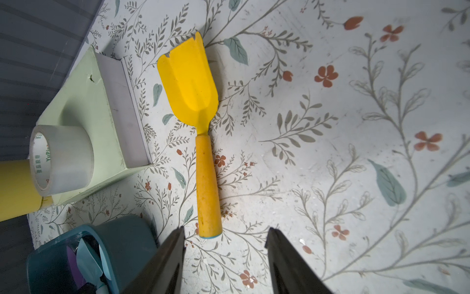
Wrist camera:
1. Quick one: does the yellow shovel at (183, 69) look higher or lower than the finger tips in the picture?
Higher
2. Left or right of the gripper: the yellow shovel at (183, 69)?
left
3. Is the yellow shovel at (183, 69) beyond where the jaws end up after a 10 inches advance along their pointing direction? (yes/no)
No
